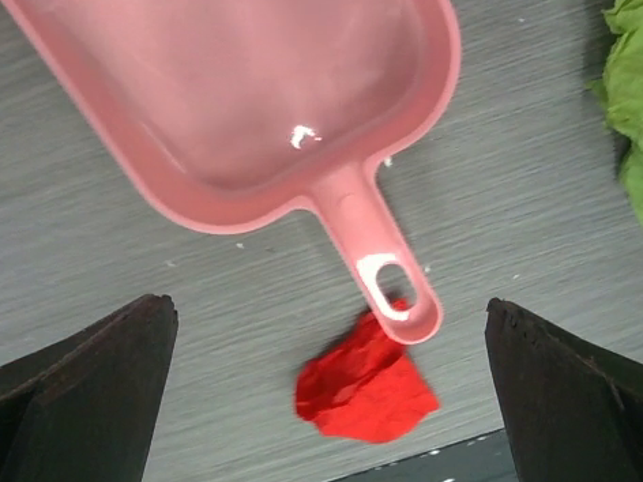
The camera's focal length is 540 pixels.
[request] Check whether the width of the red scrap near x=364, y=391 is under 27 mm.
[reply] no
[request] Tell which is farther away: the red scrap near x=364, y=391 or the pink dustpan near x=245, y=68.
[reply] red scrap
